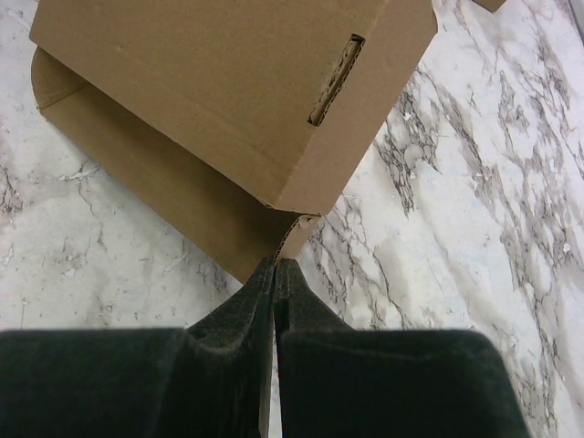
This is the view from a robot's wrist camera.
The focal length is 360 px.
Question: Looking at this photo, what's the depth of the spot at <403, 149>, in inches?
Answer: ~11.9 inches

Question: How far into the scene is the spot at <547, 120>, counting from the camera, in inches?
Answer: ~15.1 inches

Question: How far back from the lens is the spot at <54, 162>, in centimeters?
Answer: ~20.9 centimeters

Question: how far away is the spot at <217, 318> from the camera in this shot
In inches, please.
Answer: ~3.3 inches

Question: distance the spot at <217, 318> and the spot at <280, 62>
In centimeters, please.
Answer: ~8.6 centimeters

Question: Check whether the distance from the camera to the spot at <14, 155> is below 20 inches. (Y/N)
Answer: Y

